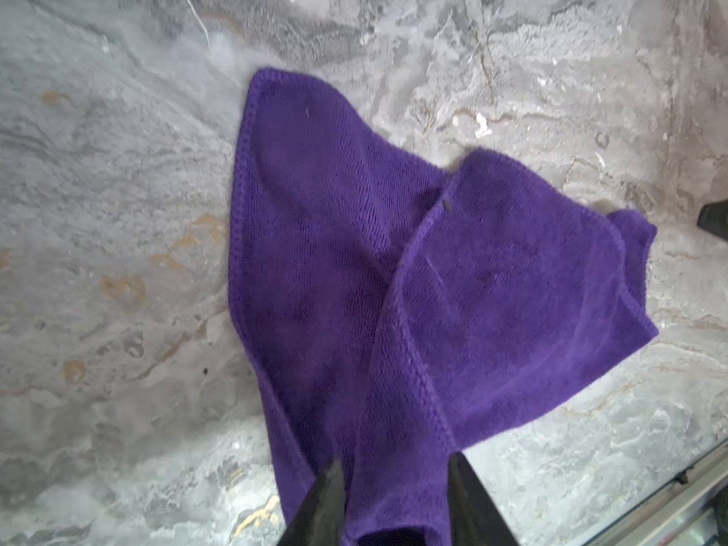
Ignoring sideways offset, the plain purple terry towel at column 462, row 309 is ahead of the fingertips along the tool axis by 2.7 in.
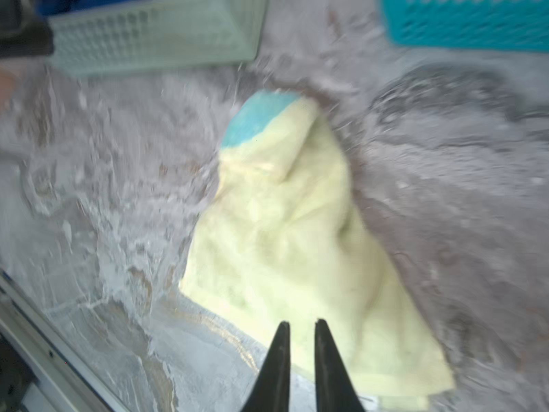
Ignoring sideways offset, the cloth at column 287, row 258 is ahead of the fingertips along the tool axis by 3.5 in.
